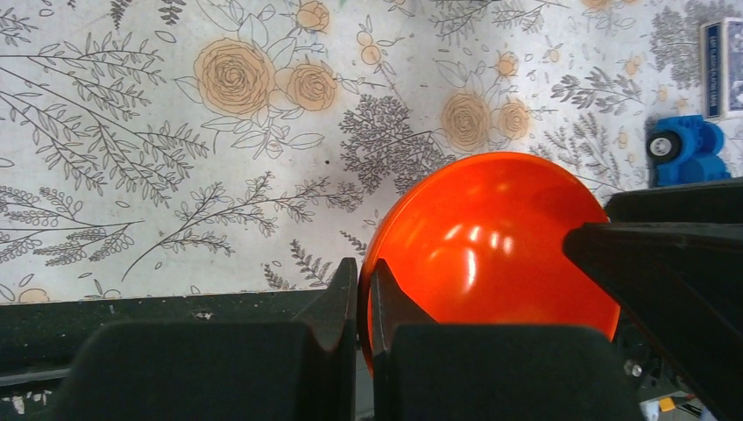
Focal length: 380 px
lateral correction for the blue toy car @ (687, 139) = right
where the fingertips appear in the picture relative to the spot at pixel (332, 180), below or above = below
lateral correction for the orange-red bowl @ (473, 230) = right
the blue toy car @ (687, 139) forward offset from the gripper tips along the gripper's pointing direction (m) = 0.16
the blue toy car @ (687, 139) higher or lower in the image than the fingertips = higher
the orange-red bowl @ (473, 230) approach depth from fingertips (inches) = 1
